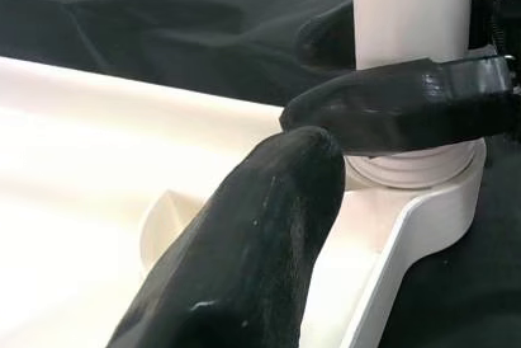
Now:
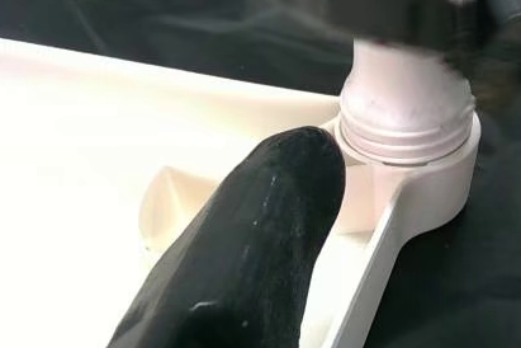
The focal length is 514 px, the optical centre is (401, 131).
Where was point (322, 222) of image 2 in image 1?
on the gripper
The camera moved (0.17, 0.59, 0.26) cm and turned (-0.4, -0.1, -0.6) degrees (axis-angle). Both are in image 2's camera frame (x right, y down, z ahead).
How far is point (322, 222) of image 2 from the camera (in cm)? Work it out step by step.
Match in image 1: it moves with the camera, so can't triangulate
Depth ≈ 8.6 cm
